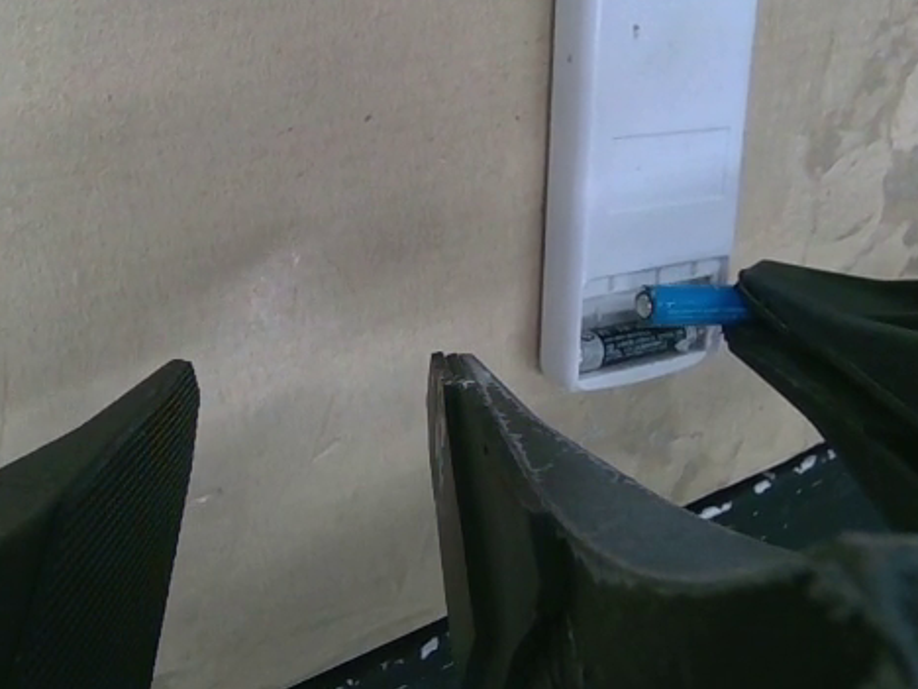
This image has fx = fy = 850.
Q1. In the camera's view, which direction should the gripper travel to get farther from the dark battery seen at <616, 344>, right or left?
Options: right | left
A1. left

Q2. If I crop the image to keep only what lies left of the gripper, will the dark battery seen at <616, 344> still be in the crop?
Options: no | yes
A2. no

